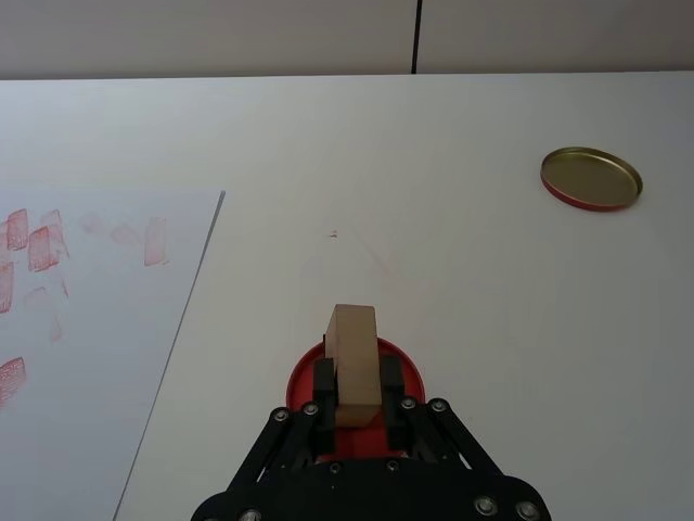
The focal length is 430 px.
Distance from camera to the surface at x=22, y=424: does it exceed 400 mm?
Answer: no
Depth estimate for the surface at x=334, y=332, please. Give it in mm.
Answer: approx. 177 mm
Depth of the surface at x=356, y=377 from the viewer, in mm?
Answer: approx. 165 mm
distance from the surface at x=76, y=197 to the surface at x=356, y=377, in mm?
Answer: approx. 257 mm
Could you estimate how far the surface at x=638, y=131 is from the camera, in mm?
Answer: approx. 327 mm
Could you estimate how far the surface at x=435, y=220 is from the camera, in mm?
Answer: approx. 280 mm
